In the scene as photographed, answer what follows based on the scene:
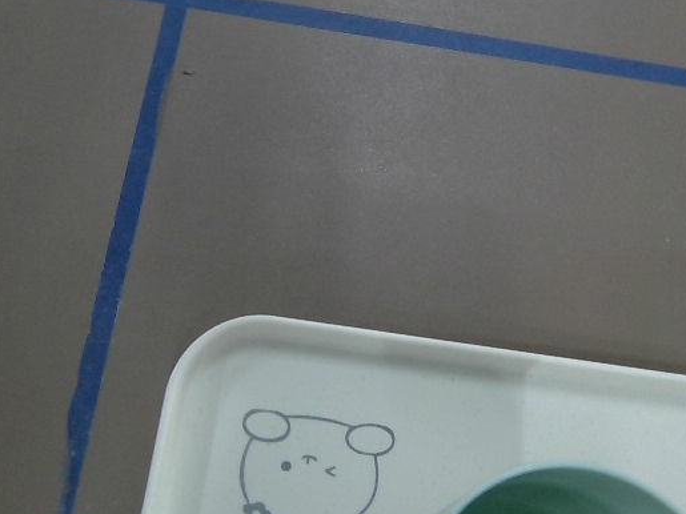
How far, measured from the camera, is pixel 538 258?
272mm

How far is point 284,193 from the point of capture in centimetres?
27.1

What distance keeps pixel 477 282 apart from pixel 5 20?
0.794 feet

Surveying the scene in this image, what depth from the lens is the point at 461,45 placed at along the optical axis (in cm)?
29.5

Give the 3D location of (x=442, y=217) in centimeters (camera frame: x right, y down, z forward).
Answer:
(4.5, -1.8, 27.4)

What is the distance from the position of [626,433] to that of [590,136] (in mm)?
135

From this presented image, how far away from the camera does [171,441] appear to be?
23.5 centimetres

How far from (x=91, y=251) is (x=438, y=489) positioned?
6.80 inches

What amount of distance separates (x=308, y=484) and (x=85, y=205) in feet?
0.49

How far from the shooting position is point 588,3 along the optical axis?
0.31 m

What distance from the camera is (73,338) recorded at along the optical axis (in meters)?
0.25

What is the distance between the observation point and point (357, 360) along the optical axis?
0.25m

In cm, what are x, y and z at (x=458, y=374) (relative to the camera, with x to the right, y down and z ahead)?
(4.8, 4.9, 25.3)

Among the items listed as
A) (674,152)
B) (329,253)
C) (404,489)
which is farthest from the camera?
(674,152)

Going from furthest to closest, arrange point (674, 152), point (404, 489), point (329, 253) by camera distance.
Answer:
point (674, 152), point (329, 253), point (404, 489)

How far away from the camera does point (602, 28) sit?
0.994 feet

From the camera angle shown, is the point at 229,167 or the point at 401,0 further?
the point at 401,0

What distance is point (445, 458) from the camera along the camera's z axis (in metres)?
0.24

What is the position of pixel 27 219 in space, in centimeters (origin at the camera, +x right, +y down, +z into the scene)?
(-13.2, -1.6, 26.1)

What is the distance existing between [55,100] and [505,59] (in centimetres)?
20.7

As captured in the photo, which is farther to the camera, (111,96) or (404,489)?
(111,96)
